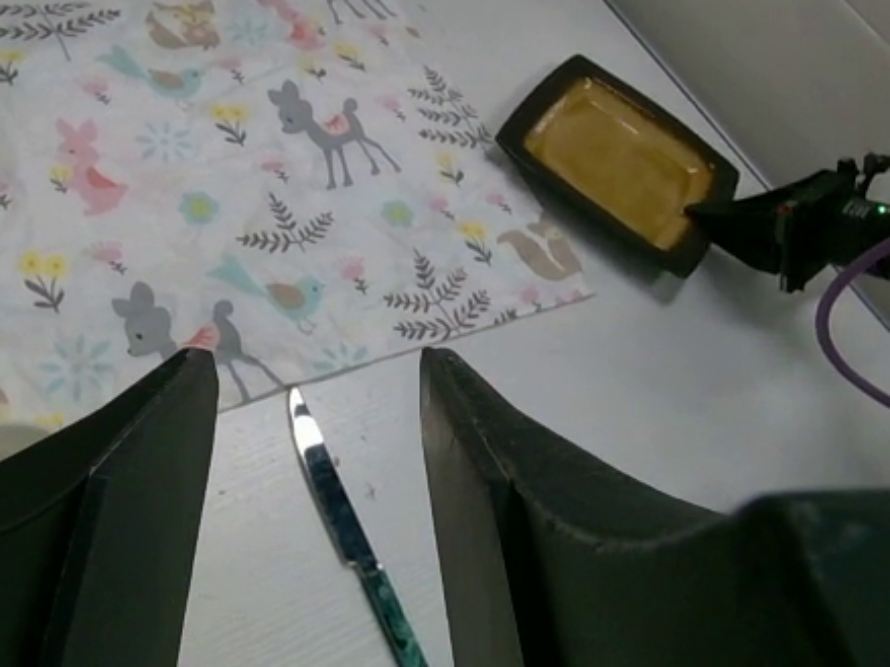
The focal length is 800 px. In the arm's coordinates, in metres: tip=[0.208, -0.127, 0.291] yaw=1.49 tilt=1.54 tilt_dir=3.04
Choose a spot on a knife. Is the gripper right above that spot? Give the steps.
Knife: at (357, 536)
Going straight down, the gripper lands at: (133, 660)
Offset right in the image ~ 0.112 m
Offset up in the image ~ 0.069 m
Image right, in the arm's axes = (cos(yaw), sin(yaw)) = (cos(1.49), sin(1.49)) = (0.081, 0.997)
Image up, in the arm's axes = (-sin(yaw), cos(yaw)) = (-0.997, 0.081)
Move = offset right * image right + offset up * image up = 0.112 * (0.081, 0.997) + 0.069 * (-0.997, 0.081) = (-0.060, 0.117) m
Goal = tip + move = (0.208, -0.127) + (-0.060, 0.117) = (0.148, -0.010) m
Length of the move = sqrt((-0.060)**2 + 0.117**2) = 0.131 m
Lined up (within 0.02 m)? 0.131 >= 0.02, so no
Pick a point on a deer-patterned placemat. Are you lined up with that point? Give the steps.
Deer-patterned placemat: at (76, 161)
Going straight down, the gripper lands at: (133, 660)
Offset right in the image ~ -0.081 m
Offset up in the image ~ 0.292 m
Image right, in the arm's axes = (cos(yaw), sin(yaw)) = (cos(1.49), sin(1.49)) = (0.081, 0.997)
Image up, in the arm's axes = (-sin(yaw), cos(yaw)) = (-0.997, 0.081)
Move = offset right * image right + offset up * image up = -0.081 * (0.081, 0.997) + 0.292 * (-0.997, 0.081) = (-0.298, -0.057) m
Goal = tip + move = (0.208, -0.127) + (-0.298, -0.057) = (-0.090, -0.184) m
Length of the move = sqrt((-0.298)**2 + (-0.057)**2) = 0.303 m
Lined up (within 0.02 m)? 0.303 >= 0.02, so no
